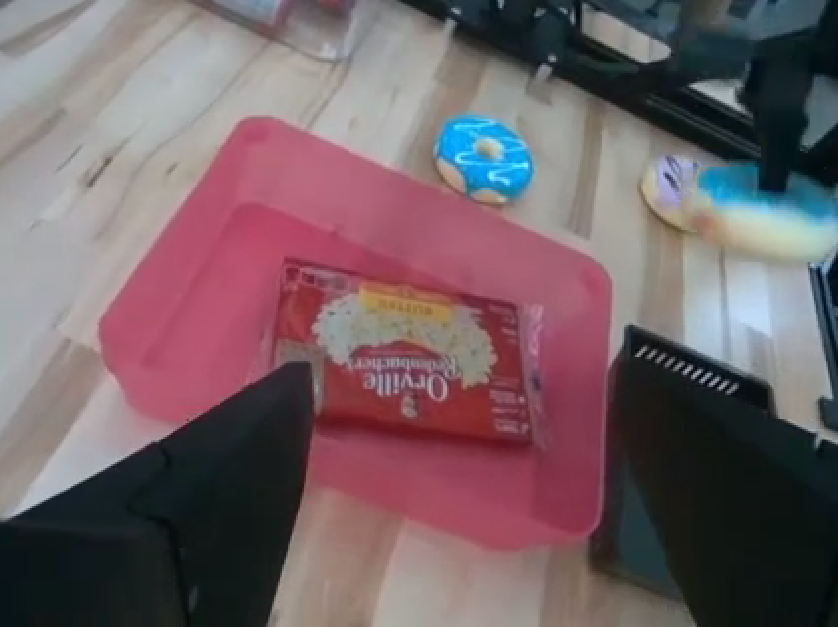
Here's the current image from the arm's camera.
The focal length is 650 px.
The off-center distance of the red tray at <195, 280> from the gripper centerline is 6 in to the left.
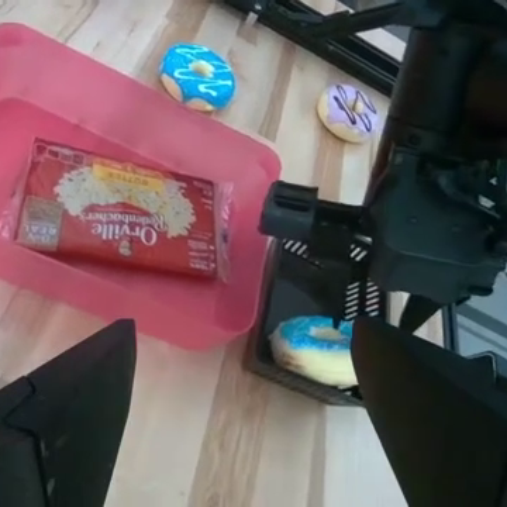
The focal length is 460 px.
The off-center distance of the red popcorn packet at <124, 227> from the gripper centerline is 3 in to the left.
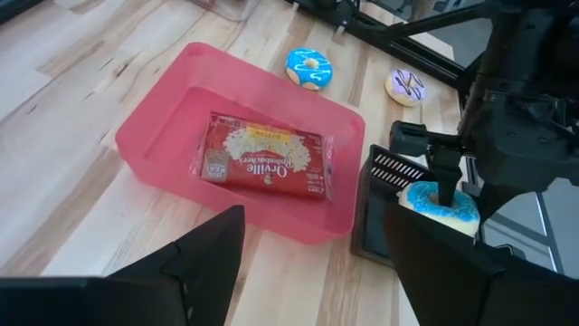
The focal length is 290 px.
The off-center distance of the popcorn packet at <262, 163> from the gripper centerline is 2 in to the left.
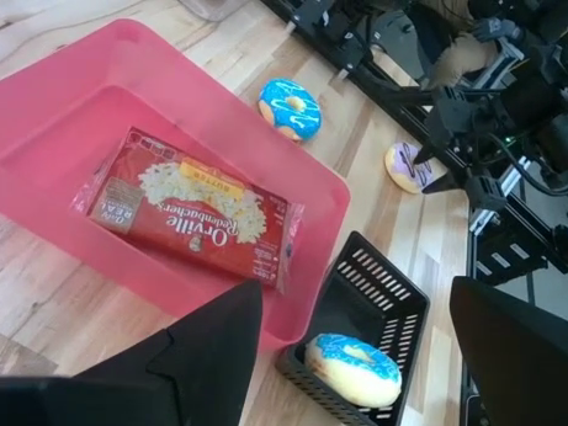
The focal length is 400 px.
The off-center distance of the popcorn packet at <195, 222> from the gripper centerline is 5 in to the left.
